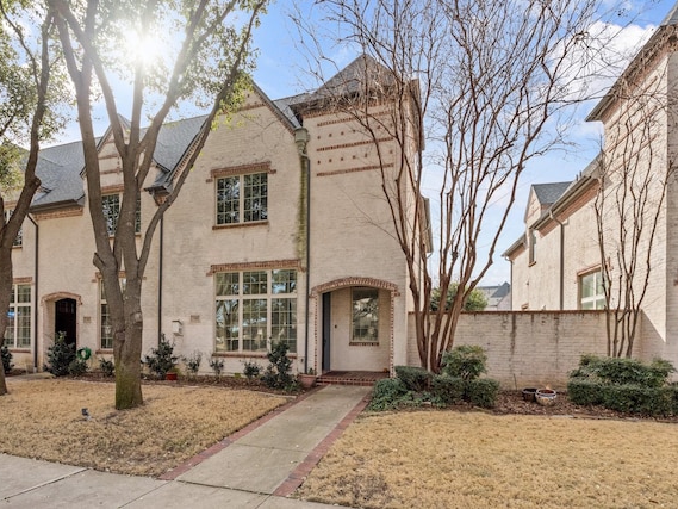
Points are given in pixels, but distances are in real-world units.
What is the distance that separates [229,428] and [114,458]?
6.05ft

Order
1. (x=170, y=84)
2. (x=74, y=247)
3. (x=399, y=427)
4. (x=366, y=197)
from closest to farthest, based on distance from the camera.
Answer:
(x=399, y=427) < (x=170, y=84) < (x=366, y=197) < (x=74, y=247)

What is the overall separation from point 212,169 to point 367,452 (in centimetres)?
978

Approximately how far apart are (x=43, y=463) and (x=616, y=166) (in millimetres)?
13970

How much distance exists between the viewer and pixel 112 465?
5.60 meters

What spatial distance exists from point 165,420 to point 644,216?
38.6 feet

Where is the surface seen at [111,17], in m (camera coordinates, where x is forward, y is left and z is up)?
(8.37, 4.86, 5.05)

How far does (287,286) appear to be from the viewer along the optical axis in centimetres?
1171

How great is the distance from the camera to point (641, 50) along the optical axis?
9.56 meters

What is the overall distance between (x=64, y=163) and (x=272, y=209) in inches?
463

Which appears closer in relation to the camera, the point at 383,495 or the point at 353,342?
the point at 383,495

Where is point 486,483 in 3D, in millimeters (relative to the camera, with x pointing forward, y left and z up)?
(4758, -1729, -2687)

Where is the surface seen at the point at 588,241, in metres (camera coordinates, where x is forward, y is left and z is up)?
(12.96, -7.88, 0.42)

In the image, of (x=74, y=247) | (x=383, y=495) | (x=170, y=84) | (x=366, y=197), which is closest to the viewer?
(x=383, y=495)

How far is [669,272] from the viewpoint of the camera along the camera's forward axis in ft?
30.6

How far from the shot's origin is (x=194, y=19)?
822cm

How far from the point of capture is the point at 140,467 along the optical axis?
5.51 meters

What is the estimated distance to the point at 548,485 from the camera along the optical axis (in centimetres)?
470

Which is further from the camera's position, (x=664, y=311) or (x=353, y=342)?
(x=353, y=342)

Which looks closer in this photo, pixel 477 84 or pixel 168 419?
pixel 168 419

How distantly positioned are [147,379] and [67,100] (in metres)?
8.60

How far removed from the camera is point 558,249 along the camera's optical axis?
15.8 m

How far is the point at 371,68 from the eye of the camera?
999cm
